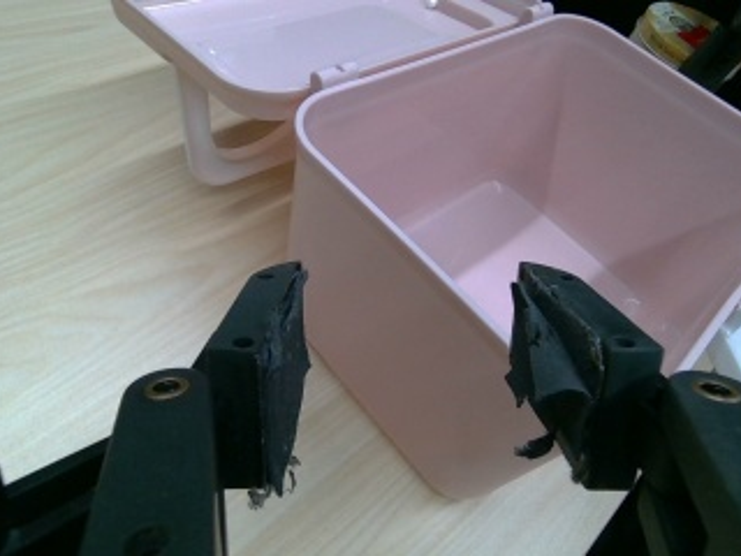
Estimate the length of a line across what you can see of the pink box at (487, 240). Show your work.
True size ≈ 24.6 cm
Endpoints: (318, 349), (711, 96)
Size in the image = sqrt((711 - 318)^2 + (349 - 96)^2) = 467 px
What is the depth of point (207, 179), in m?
0.295
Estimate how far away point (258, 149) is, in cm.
30.5
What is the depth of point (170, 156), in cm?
33.1
